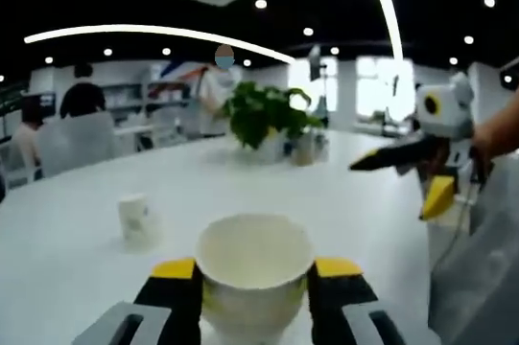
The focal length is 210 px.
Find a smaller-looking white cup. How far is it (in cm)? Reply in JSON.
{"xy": [139, 223], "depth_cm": 26.0}
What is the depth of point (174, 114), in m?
2.79
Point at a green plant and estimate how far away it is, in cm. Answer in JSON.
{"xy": [257, 111], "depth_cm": 63.5}
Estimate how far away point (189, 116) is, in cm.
303.2
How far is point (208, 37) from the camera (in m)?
3.60
